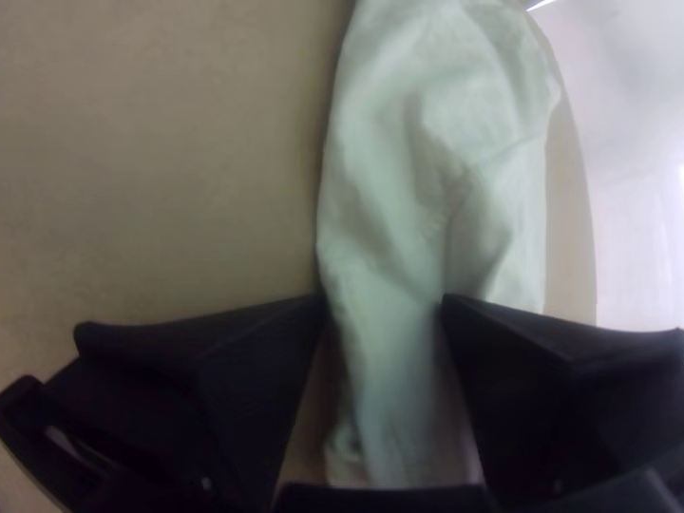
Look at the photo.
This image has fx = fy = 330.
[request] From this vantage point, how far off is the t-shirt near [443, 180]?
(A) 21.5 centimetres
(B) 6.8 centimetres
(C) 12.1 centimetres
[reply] C
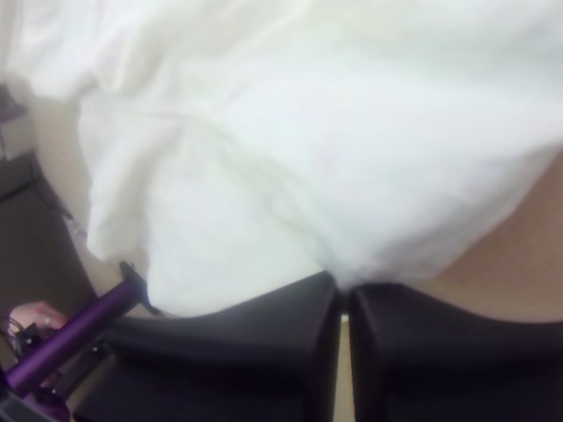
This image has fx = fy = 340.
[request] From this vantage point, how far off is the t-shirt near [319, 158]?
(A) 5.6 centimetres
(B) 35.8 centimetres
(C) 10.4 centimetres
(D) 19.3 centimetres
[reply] C
